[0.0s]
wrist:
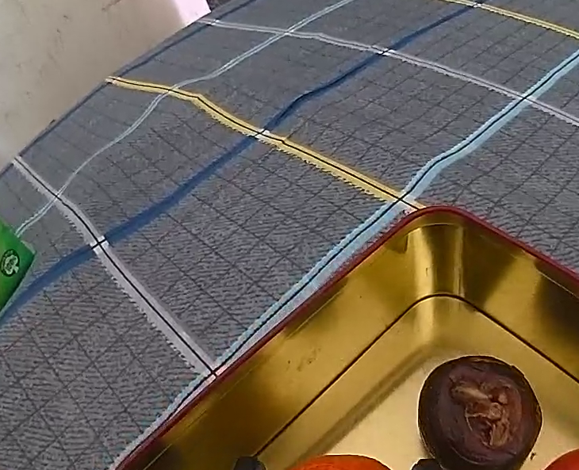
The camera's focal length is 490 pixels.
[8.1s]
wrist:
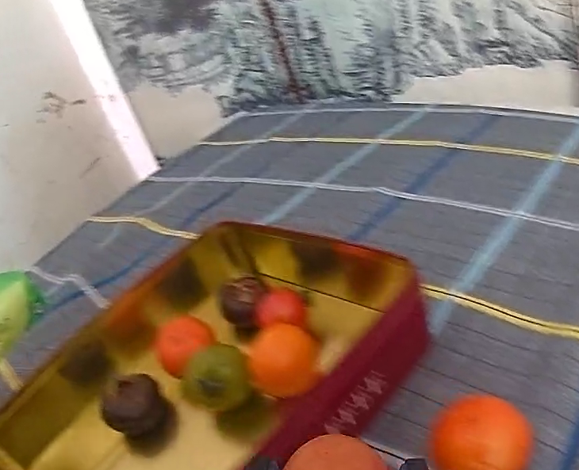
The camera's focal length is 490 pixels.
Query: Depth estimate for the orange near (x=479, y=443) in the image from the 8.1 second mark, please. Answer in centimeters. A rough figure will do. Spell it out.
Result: Sixteen centimetres
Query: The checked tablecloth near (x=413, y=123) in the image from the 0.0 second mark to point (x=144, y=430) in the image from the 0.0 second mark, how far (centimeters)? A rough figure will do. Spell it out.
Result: Twenty centimetres
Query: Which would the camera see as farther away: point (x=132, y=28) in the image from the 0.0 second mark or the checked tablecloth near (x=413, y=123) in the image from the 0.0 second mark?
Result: Point (x=132, y=28) in the image from the 0.0 second mark
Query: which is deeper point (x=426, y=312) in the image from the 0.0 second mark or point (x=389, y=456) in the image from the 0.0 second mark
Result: Point (x=426, y=312) in the image from the 0.0 second mark
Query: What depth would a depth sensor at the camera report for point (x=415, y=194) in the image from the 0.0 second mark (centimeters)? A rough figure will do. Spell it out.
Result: Twenty-one centimetres
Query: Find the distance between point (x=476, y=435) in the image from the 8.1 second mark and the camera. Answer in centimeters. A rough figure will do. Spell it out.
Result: Sixteen centimetres
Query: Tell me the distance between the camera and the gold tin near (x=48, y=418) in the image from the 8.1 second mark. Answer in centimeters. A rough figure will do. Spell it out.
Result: Twenty-eight centimetres
